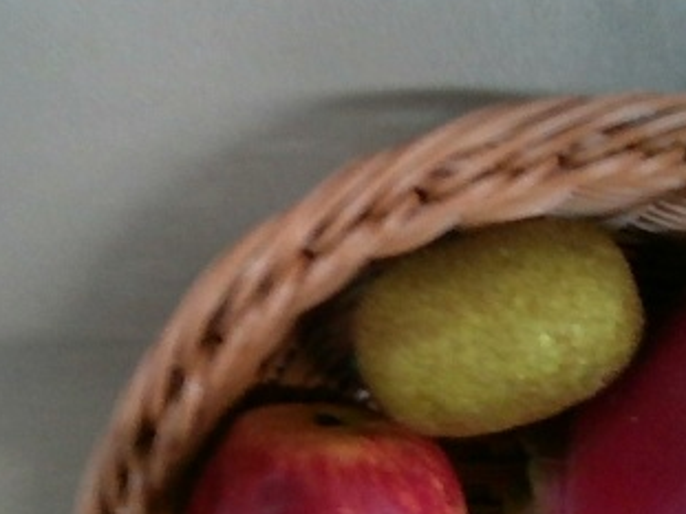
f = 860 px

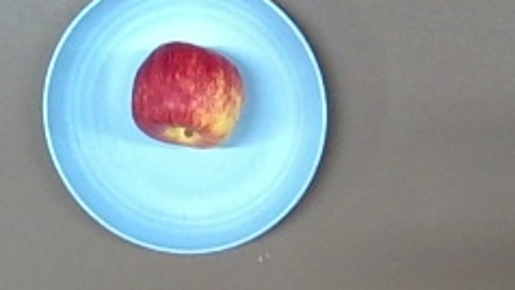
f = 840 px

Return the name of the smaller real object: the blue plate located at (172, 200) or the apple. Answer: apple
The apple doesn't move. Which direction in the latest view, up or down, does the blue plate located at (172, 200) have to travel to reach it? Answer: up
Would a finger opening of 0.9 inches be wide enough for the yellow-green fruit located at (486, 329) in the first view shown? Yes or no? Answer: No.
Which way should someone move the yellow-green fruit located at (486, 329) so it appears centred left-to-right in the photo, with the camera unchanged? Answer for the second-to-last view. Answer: left
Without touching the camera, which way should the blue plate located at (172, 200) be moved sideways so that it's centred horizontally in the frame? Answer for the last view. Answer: right
